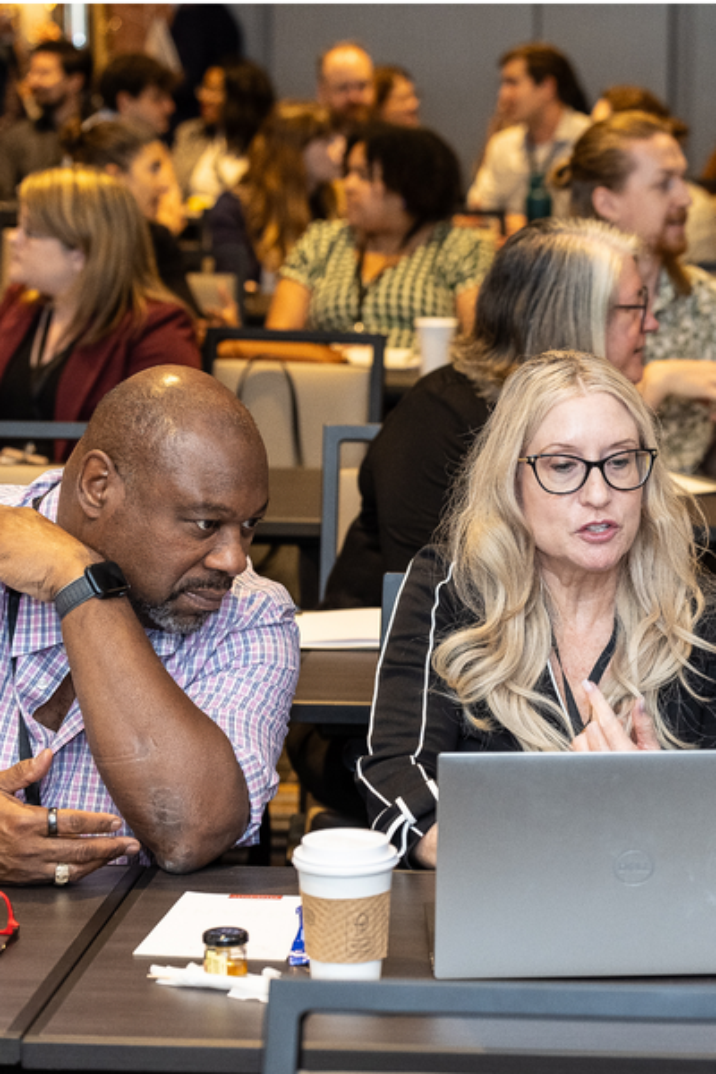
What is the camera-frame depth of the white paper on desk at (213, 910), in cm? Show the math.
Edge pixels: (156, 923), (298, 929)
Real span across the view ≈ 13.6 cm
Span in pixels = √((298 − 156)² + (929 − 923)²) = 142 px
Focal length ≈ 2750 px
Distance from the camera = focal length × real span ÷ span in pixels = 2750 × 13.6 ÷ 142 = 263.4 cm
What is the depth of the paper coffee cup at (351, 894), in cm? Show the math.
Edge pixels: (345, 828), (345, 979)
Real span across the view ≈ 12.5 cm
Span in pixels = 979 − 828 = 151 px
Distance from the camera = focal length × real span ÷ span in pixels = 2750 × 12.5 ÷ 151 = 227.6 cm
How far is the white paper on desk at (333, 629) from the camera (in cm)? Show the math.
Edge pixels: (298, 628), (380, 628)
Real span across the view ≈ 13.6 cm
Span in pixels = 380 − 298 = 82 px
Distance from the camera = focal length × real span ÷ span in pixels = 2750 × 13.6 ÷ 82 = 456.1 cm
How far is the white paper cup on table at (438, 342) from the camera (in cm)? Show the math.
Edge pixels: (423, 316), (423, 375)
Real span across the view ≈ 15.2 cm
Span in pixels = 375 − 316 = 59 px
Distance from the camera = focal length × real span ÷ span in pixels = 2750 × 15.2 ÷ 59 = 708.5 cm
